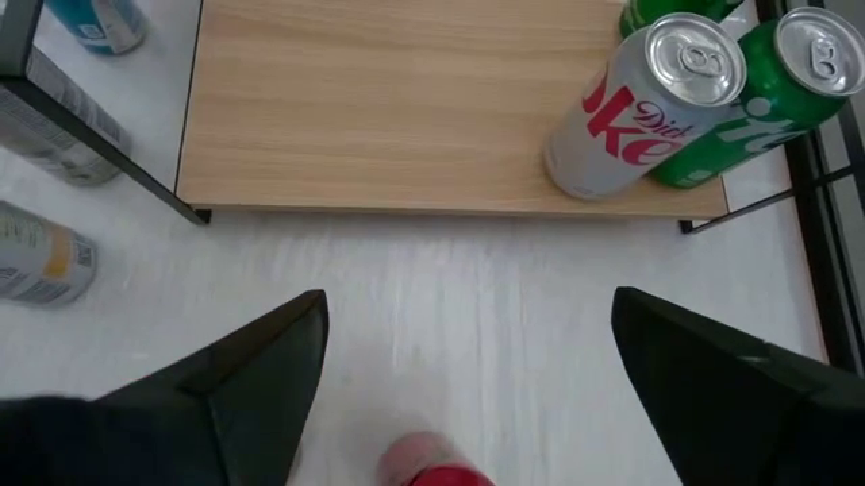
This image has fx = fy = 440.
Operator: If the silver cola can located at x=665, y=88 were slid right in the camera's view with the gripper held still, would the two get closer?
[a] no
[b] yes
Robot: a
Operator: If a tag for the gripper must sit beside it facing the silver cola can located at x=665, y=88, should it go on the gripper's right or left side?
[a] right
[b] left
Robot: a
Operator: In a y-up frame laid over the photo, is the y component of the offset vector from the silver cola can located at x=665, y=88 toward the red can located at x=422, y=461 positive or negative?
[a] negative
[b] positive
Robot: a
